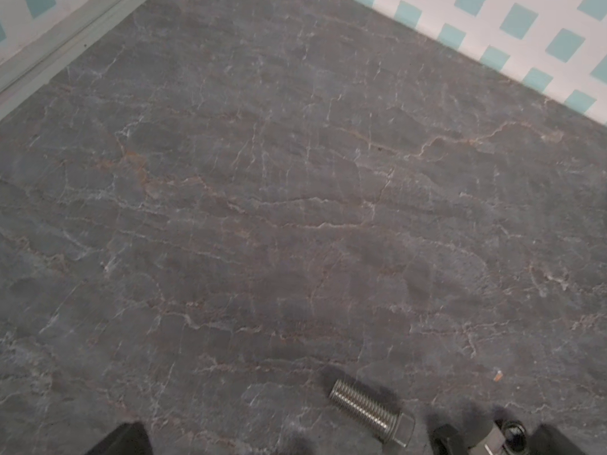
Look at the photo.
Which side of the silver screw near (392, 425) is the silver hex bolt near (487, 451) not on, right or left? left
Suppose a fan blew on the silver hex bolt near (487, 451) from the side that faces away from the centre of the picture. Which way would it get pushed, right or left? left
